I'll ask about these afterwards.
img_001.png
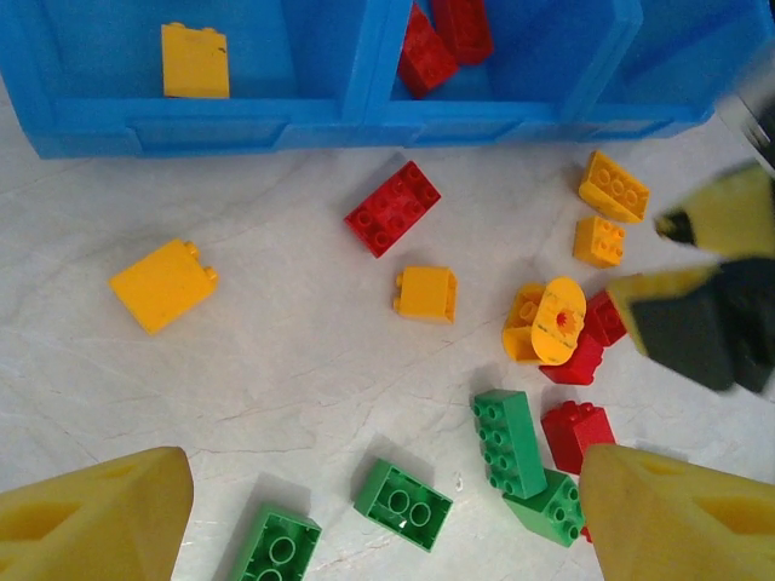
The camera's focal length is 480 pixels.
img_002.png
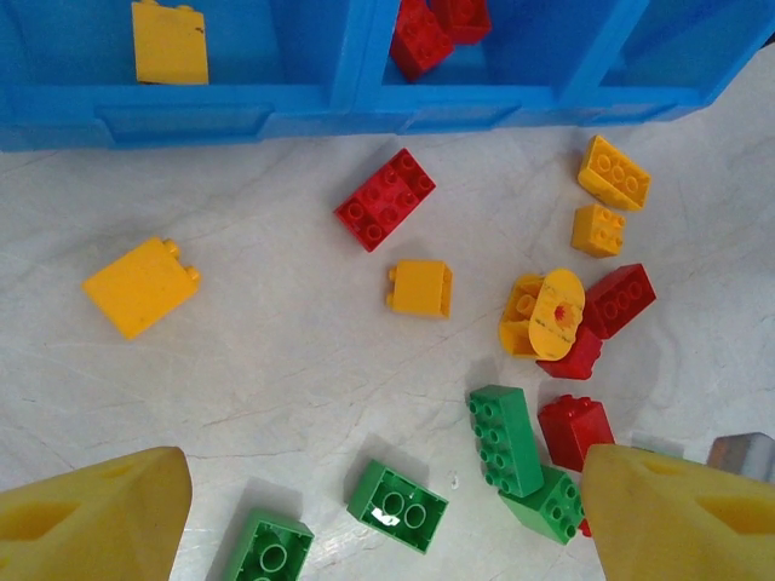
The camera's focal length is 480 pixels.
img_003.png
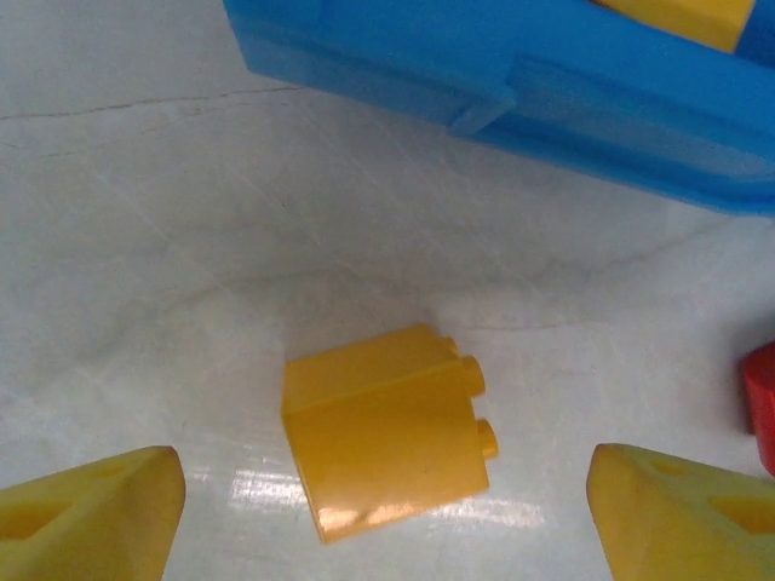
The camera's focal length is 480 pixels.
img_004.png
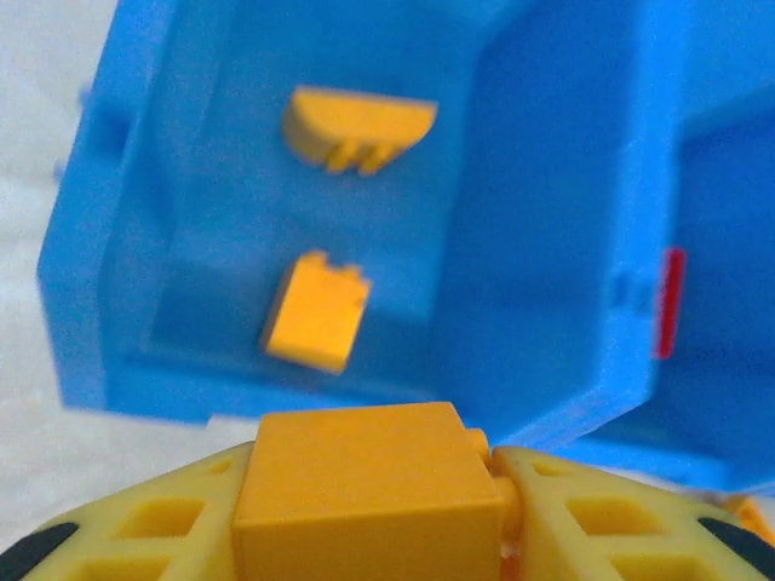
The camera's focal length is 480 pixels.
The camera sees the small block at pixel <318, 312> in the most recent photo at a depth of 18.7 centimetres.
